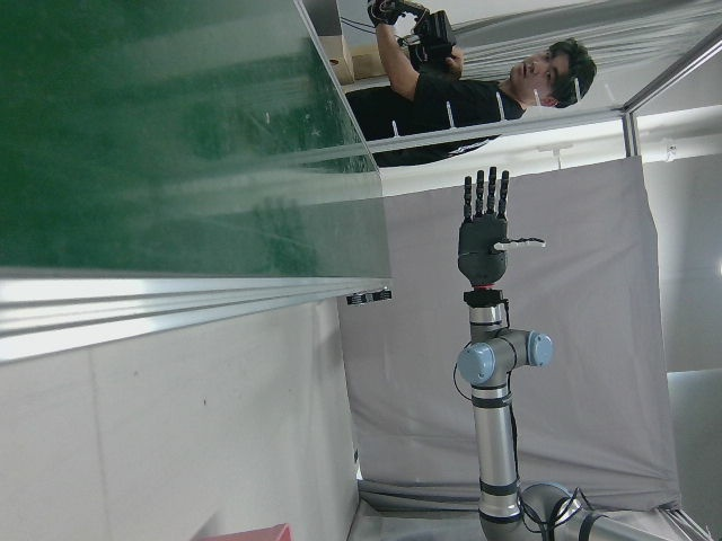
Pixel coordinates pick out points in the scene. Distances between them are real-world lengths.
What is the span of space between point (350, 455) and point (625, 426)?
2.651 feet

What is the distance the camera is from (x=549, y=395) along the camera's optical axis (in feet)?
4.999

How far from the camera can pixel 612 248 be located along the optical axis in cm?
154.8

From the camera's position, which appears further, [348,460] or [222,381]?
[348,460]

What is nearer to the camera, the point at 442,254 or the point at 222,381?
the point at 222,381

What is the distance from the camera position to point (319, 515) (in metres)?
1.146

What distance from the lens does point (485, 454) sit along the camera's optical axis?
106.6 centimetres

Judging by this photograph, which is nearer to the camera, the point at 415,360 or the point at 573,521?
the point at 573,521

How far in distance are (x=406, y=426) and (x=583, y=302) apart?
25.49 inches

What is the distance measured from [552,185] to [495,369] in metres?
0.790

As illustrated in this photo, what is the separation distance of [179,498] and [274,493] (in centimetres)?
33.1

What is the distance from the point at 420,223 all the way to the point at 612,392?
29.63 inches

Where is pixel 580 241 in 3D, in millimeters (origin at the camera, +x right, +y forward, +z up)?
(652, 1558, 86)

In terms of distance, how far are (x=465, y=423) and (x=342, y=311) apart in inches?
19.88

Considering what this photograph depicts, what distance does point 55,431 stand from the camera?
406mm

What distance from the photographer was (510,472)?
3.481 ft

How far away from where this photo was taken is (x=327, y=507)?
1.223m

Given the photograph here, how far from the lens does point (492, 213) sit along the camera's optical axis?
3.507 ft

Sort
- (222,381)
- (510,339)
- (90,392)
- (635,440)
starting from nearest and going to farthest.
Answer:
(90,392) < (222,381) < (510,339) < (635,440)

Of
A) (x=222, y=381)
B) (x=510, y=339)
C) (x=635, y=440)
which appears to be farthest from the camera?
(x=635, y=440)

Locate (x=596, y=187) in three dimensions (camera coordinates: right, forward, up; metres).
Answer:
(0.704, 1.568, 0.250)

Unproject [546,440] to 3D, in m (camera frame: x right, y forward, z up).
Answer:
(0.534, 1.510, -0.493)

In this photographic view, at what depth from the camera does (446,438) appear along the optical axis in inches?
61.94
